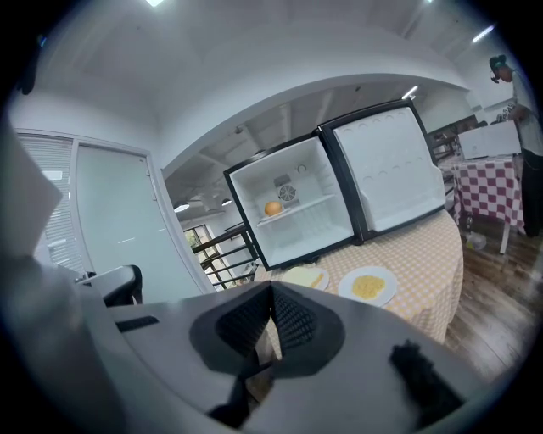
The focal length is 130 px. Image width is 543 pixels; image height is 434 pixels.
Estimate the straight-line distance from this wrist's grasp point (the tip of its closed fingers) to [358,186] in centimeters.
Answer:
44.2

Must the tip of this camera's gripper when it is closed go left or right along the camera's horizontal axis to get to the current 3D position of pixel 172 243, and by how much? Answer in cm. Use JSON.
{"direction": "left", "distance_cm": 116.9}

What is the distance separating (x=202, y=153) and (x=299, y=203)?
11.378 ft

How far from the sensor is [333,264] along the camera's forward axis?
1.453 ft

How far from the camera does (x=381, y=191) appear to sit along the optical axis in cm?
36.7

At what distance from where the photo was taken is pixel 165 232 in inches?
48.12

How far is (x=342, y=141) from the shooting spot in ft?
1.202

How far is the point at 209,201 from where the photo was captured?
397.9 cm

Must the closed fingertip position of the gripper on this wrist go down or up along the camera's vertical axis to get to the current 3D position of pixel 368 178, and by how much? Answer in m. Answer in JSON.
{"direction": "up", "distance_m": 0.189}

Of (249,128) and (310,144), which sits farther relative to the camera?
(249,128)

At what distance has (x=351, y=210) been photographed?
439 millimetres

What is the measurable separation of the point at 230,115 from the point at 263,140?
2714 mm

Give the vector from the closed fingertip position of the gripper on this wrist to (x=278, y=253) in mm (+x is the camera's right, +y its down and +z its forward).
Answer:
(34, 124, 514)

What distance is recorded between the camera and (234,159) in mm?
3700

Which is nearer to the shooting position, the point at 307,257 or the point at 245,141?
the point at 307,257

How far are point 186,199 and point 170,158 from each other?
2710 mm

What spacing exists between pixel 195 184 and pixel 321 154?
13.807 feet

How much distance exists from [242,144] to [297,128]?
178.1 centimetres

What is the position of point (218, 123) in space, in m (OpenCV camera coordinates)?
(-0.622, -1.074, 1.195)

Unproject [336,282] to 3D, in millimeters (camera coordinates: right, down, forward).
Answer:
(195, 202, 347)

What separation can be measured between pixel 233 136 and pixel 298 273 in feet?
11.542

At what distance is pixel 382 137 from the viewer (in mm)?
315

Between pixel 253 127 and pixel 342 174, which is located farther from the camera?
pixel 253 127

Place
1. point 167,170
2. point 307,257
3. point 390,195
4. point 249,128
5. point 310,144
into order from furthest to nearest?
point 249,128 → point 167,170 → point 307,257 → point 310,144 → point 390,195

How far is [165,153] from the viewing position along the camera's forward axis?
135.2 centimetres

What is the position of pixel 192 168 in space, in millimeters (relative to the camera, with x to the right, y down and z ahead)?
(-2301, -1404, 3147)

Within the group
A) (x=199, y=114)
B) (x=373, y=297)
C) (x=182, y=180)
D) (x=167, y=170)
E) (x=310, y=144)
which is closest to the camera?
(x=373, y=297)
